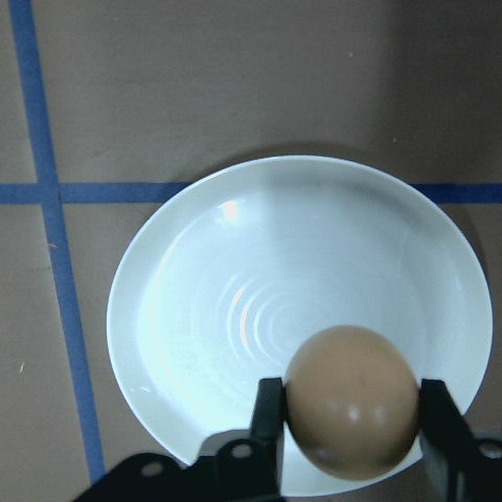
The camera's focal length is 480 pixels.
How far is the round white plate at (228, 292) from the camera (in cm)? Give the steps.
True size ~ 17.6 cm
Edges: (108, 333), (477, 263)
Size in the image = sqrt((477 - 108)**2 + (333 - 263)**2) = 376 px
Depth = focal length * true size / size in the image = 480 * 17.6 / 376 = 22.5 cm
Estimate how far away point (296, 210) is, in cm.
22.4
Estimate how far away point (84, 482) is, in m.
0.29
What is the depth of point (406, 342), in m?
0.25
